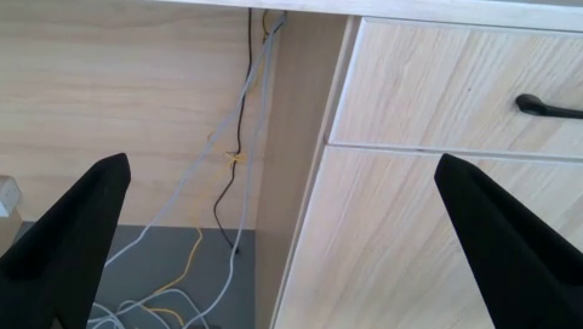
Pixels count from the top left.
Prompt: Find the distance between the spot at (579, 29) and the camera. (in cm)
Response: 32

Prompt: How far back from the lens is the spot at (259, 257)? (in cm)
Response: 96

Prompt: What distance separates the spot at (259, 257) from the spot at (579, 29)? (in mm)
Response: 776

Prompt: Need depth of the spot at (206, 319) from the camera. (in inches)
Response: 41

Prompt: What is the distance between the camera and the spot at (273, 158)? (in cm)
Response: 77

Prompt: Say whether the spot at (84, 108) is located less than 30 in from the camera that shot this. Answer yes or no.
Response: No.

